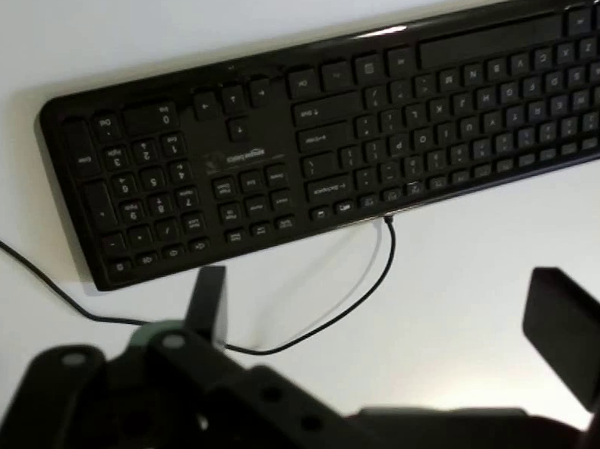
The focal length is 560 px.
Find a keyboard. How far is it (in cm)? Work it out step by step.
Pixel: (225, 158)
Edge pixels: (342, 36), (381, 216)
Size in pixels = √((381 − 342)² + (216 − 36)²) = 184 px
True size ≈ 13.4 cm
Distance = focal length × true size / size in pixels = 560 × 13.4 / 184 = 40.8 cm
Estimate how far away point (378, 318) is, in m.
0.48
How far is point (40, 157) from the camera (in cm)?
36.7
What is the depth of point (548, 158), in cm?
43.5
